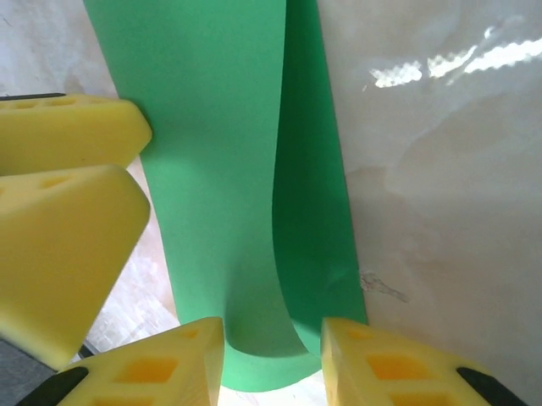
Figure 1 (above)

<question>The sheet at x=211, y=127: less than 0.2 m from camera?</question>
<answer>Yes.</answer>
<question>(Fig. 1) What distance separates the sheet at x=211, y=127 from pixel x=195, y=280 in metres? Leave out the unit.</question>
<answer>0.071</answer>
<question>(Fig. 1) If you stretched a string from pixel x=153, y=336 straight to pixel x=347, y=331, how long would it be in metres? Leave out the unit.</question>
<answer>0.045</answer>
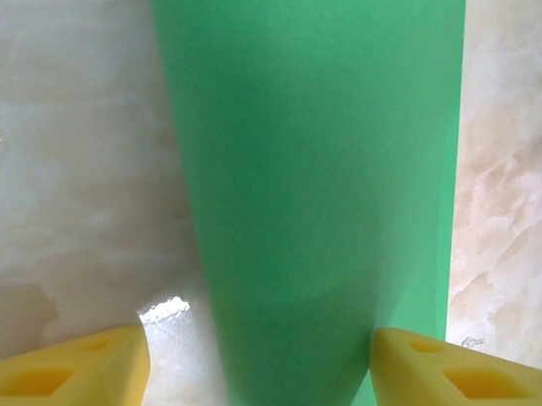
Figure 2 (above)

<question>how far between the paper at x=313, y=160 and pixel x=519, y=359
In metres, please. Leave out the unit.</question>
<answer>0.158</answer>
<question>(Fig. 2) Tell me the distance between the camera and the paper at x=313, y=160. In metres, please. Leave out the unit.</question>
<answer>0.084</answer>
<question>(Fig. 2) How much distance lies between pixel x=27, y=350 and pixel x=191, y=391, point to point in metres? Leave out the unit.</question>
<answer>0.042</answer>
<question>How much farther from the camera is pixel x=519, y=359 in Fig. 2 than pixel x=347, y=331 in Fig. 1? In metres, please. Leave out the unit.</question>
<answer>0.096</answer>
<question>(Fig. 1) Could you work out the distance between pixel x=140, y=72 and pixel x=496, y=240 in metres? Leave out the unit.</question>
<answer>0.110</answer>
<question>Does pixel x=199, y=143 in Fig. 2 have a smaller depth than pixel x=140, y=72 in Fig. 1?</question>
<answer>Yes.</answer>
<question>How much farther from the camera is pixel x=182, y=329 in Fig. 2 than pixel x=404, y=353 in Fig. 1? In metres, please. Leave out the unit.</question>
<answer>0.027</answer>
